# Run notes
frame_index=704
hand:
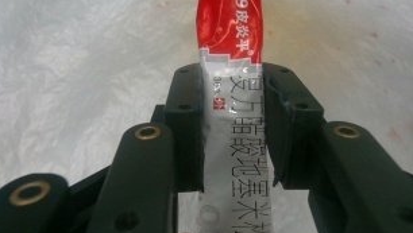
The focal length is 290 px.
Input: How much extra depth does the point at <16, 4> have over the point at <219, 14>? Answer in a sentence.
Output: The camera's distance to the point at <16, 4> is greater than its distance to the point at <219, 14> by 10.9 centimetres.
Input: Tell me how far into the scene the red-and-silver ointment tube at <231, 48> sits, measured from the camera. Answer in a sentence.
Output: The distance between the lens and the red-and-silver ointment tube at <231, 48> is 8.7 centimetres.
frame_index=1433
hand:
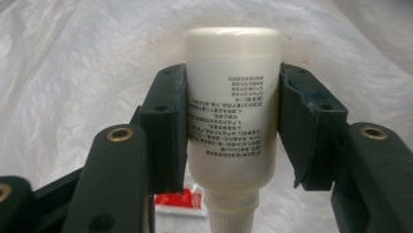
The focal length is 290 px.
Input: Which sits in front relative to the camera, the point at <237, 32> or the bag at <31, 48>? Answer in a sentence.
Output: In this photo, of the point at <237, 32> and the bag at <31, 48>, the one closer to the camera is the point at <237, 32>.
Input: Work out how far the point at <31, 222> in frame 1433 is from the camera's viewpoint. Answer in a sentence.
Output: Seen from the camera, the point at <31, 222> in frame 1433 lies at a depth of 6.0 centimetres.
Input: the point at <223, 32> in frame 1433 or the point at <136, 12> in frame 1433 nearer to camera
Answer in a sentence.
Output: The point at <223, 32> in frame 1433 and the point at <136, 12> in frame 1433 differ in depth, and the closer of them is the point at <223, 32> in frame 1433.
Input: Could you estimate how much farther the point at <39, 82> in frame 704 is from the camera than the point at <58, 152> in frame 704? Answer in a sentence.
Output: Relative to the point at <58, 152> in frame 704, the point at <39, 82> in frame 704 is further back by 2.1 centimetres.
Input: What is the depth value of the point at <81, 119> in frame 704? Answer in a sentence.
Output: The point at <81, 119> in frame 704 sits 15.2 centimetres from the camera.
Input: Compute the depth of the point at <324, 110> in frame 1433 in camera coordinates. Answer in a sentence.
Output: The z-distance from the camera to the point at <324, 110> in frame 1433 is 7.0 centimetres.
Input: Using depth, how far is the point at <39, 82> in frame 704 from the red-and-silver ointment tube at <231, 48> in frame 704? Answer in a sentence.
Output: In the real scene, the point at <39, 82> in frame 704 and the red-and-silver ointment tube at <231, 48> in frame 704 are separated by 12.5 centimetres, point to point.
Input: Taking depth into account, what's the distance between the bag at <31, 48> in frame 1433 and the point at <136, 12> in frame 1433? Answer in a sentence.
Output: In the real scene, the bag at <31, 48> in frame 1433 and the point at <136, 12> in frame 1433 are separated by 10.9 centimetres, point to point.
